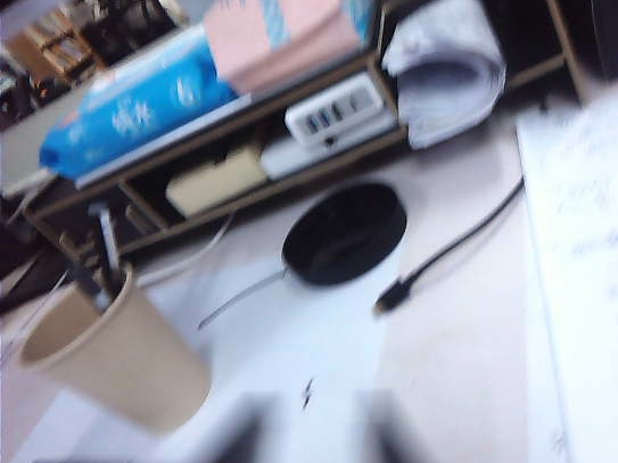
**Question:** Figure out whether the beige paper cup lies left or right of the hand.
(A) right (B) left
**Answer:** (B)

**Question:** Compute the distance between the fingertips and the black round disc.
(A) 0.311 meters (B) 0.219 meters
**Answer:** (A)

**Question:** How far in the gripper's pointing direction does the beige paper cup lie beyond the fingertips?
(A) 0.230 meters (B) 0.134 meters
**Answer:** (B)

